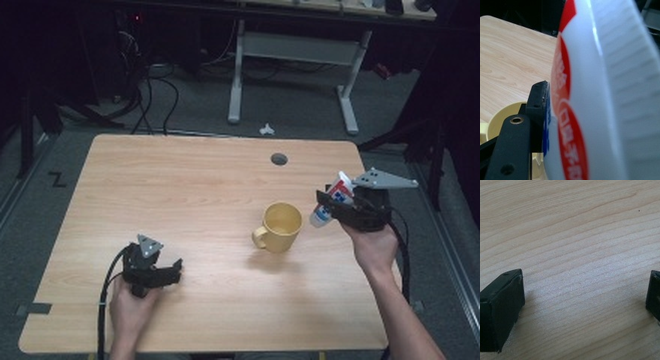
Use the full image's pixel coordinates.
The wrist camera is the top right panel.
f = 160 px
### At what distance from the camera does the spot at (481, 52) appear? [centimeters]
46.1 cm

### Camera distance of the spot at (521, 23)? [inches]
55.2 in

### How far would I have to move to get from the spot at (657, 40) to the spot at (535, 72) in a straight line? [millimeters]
1778 mm

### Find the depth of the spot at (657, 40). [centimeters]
181.2 cm

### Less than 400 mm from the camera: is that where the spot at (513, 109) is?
Yes

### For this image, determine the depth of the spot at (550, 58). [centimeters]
46.1 cm

